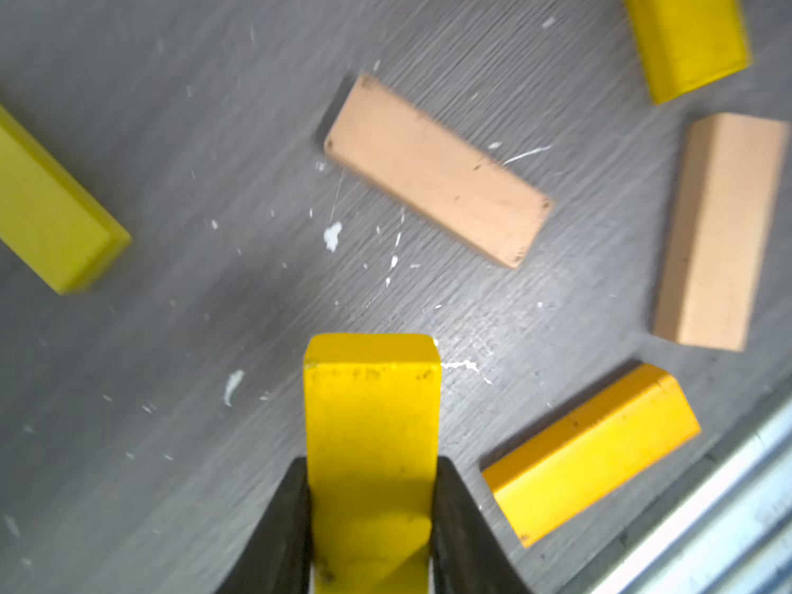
How far is the yellow-green block located at (15, 195) displaced sideways from the gripper fingers? Answer in a sentence. To be in line with the yellow-green block located at (15, 195), the fingertips should slide 12.7 cm to the left.
What lateral and vertical jog brings the TCP onto the line toward the scuffed yellow block located at (685, 8)? Answer in a sentence. Getting the TCP in line with the scuffed yellow block located at (685, 8) takes 12.7 cm to the right and 11.5 cm up.
how far forward along the gripper's pointing direction is the yellow-green block located at (15, 195) relative to the finger tips
Answer in a sentence. Along where the gripper points, the separation between its tips and the yellow-green block located at (15, 195) is 6.5 cm.
How far must I push the gripper forward so the fingertips line up with the scuffed yellow block located at (685, 8)? Answer in a sentence. Looking down the gripper's axis, the fingertips are behind the scuffed yellow block located at (685, 8) by 10.7 cm.
